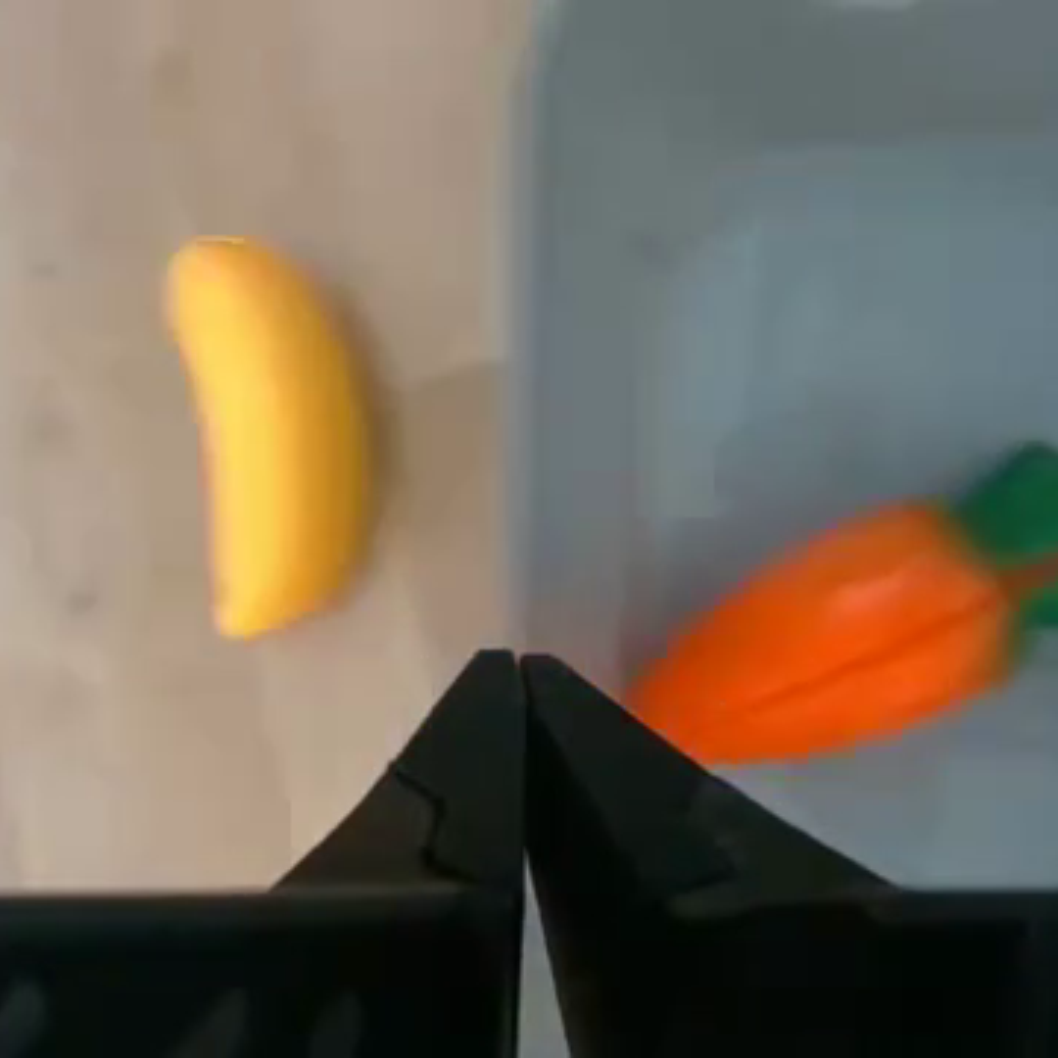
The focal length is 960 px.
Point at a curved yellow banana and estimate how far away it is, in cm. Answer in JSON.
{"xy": [271, 430], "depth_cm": 20.1}
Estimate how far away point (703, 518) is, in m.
0.196
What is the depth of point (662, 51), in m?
0.191
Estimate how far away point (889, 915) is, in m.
0.036
